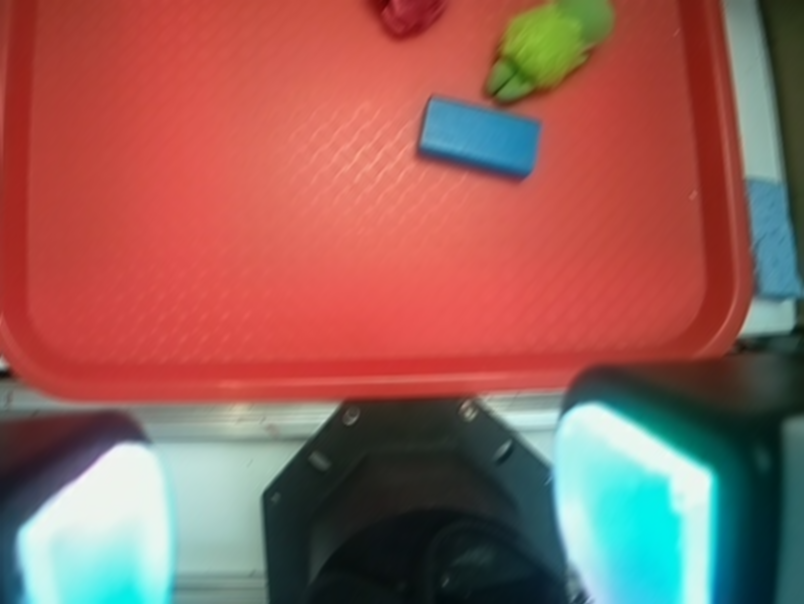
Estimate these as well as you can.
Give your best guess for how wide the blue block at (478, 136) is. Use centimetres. 3.1
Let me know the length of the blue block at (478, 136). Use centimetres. 6.2
